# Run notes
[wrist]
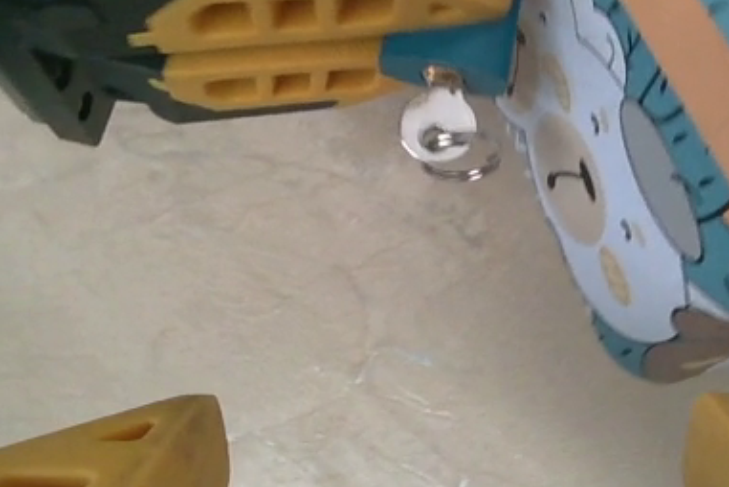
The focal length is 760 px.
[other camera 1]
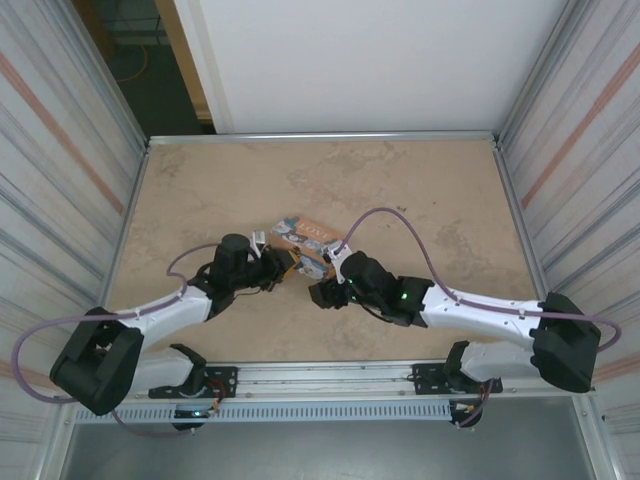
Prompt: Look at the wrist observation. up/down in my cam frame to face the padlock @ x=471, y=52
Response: Up

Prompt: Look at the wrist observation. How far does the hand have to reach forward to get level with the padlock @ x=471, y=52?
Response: 6.5 centimeters

